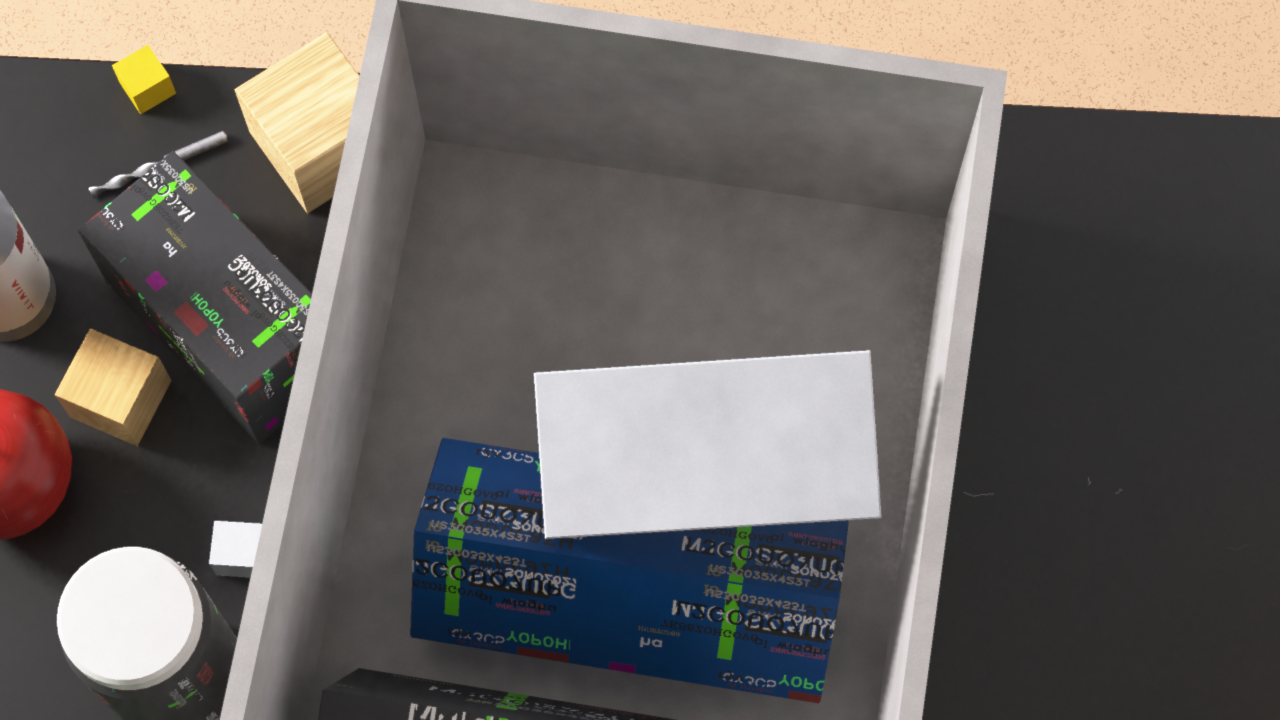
- Less than 0.7 meters between the lens and the box seen at (620,585)? Answer yes or no.
= no
- How far is the cube seen at (303,117) from me, looking through this camera? Measure in meters. Number only.
= 1.36
- Would you say the spot at pixel (663,428) lies more than 0.6 meters from where the camera is? Answer yes or no.
= yes
- What is the distance between the cube seen at (303,117) and the box seen at (620,585), measured point to point? Measure in meters. Number only.
= 0.30
- Report the depth value at the spot at pixel (263,206). Measure in meters. Number only.
= 1.41
- Depth to the spot at pixel (431,325), please. Measure in meters. Number only.
= 1.39
- How far is the spot at pixel (369,156) from where the picture was taken? Measure in meters. Number only.
= 1.25
